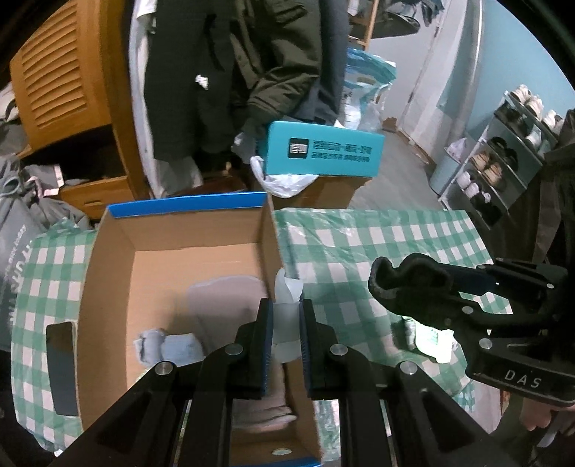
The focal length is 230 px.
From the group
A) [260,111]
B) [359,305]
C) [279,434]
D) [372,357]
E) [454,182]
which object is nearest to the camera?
[279,434]

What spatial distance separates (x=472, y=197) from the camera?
0.951 m

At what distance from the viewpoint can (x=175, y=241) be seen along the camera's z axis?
321mm

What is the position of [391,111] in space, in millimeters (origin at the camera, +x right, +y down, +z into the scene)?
(877, -1039, 1589)

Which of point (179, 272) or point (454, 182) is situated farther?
point (454, 182)

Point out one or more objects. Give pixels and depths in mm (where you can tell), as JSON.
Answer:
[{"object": "glove", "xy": [404, 286], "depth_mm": 127}, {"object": "shoe rack", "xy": [502, 159]}, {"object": "pale green packet", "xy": [434, 343], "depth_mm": 278}, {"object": "teal box", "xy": [322, 151], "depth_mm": 555}, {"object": "white soft cloth", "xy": [285, 289], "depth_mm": 132}, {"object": "green-checked tablecloth", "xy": [378, 237], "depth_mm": 428}]

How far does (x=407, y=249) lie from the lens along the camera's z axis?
43.2cm

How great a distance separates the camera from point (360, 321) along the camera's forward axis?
32.0 cm

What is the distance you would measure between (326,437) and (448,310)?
236 mm

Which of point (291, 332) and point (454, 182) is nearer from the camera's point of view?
point (291, 332)

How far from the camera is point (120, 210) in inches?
9.70

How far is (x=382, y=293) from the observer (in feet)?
0.430

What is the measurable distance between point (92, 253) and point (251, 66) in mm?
550

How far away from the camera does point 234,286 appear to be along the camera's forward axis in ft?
0.985

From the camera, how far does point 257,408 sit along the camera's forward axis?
178mm

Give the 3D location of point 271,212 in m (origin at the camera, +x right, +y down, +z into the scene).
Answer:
(-0.018, -0.024, 0.260)

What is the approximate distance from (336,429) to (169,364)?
26.6 centimetres

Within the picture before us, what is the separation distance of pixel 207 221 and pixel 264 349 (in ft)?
0.827
